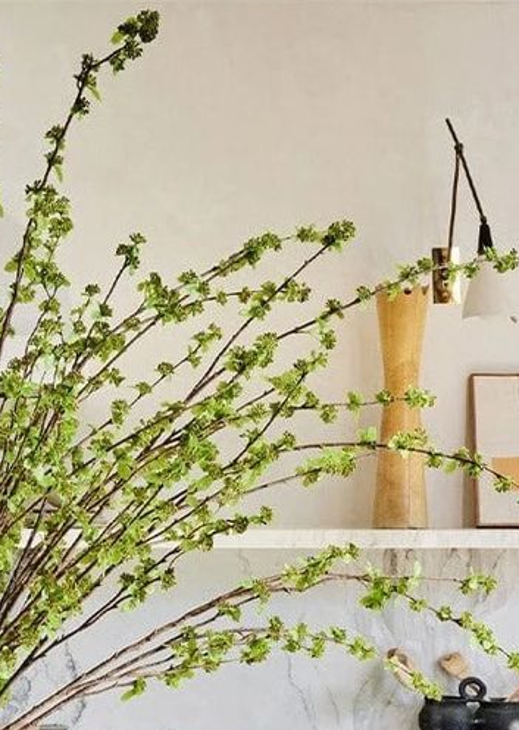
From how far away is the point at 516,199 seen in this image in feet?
14.0

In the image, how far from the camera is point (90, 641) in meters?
4.11

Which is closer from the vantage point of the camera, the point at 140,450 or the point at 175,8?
the point at 140,450

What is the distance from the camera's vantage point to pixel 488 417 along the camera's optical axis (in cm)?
418

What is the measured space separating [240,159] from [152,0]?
48 cm

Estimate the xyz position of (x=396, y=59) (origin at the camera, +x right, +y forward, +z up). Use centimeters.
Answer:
(36, 429, 81)

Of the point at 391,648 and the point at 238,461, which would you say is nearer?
the point at 238,461

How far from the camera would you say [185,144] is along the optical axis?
422 centimetres

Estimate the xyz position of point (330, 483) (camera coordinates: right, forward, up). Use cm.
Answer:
(18, 416, -31)

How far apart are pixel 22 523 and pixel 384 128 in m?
3.04

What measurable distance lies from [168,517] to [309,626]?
104 inches

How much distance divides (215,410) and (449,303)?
9.42ft

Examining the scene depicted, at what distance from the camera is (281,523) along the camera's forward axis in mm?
4134

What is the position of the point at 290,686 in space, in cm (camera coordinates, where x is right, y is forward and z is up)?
(8, 409, -84)

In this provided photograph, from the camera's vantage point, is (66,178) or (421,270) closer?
(421,270)

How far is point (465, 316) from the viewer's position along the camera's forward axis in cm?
396

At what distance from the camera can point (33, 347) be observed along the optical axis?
4.45 ft

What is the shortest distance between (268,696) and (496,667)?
61 centimetres

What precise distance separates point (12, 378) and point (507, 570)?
120 inches

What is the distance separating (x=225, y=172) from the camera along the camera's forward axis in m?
4.22

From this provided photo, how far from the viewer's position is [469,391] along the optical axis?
4.22 metres
